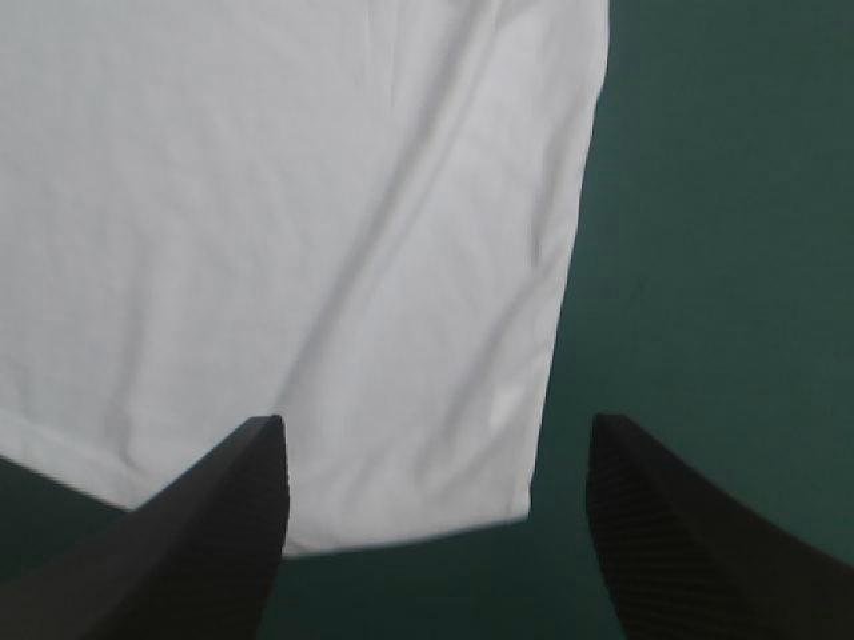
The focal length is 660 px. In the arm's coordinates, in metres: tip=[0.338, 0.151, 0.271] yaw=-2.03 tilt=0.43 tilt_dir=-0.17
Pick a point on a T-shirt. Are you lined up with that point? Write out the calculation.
T-shirt: pixel (295, 210)
Where the gripper would land: (479, 378)
Offset right in the image: about -0.090 m
Offset up in the image: about 0.079 m
Image right, in the arm's axes = (cos(yaw), sin(yaw)) = (cos(-2.03), sin(-2.03)) = (-0.443, -0.896)
Image up, in the arm's axes = (-sin(yaw), cos(yaw)) = (0.896, -0.443)
Move = offset right * image right + offset up * image up = -0.090 * (-0.443, -0.896) + 0.079 * (0.896, -0.443) = (0.111, 0.046) m
Target = tip + move = (0.338, 0.151) + (0.111, 0.046) = (0.449, 0.197) m
Distance to move = sqrt(0.111^2 + 0.046^2) = 0.120 m
Lined up (within 0.02 m)? 0.120 >= 0.02, so no
